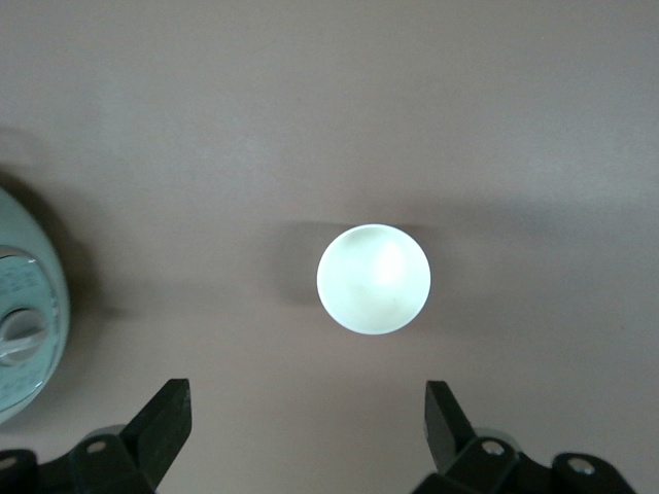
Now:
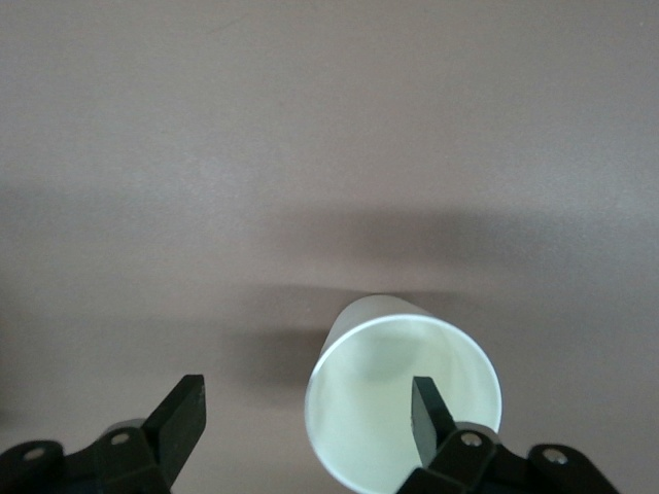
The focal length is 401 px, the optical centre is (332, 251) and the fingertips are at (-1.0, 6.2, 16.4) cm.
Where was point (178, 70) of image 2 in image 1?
[231, 78]
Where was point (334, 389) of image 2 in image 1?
[335, 280]
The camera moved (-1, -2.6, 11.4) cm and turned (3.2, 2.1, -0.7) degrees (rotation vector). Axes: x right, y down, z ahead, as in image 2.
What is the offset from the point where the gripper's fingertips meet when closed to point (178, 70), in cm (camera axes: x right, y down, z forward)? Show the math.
Match in image 1: (231, 78)
Lens distortion: small
With the camera's turn undone = (231, 78) rotated by (-3.2, -2.1, 0.7) degrees = (220, 101)
Disparity in x = 220 - 178 = 42 px
Pixels from centre = 220 - 332 = -112 px
Depth = (focal length * move right - pixels from centre * move ahead) / disparity = (401 * (-1) - (-112) * 11.4) / 42 = (-401 - (-1276.8)) / 42 = 875.8 / 42 = 20.9 cm
Right of the camera ~ -8.1 cm
Down from the camera ~ -9.6 cm
Offset = (right, down, depth) - fingertips = (-8.1, -9.6, 20.9) - (-1.0, 6.2, 16.4) = (-7.1, -15.8, 4.5) cm
Is that point where the fingertips would close? no
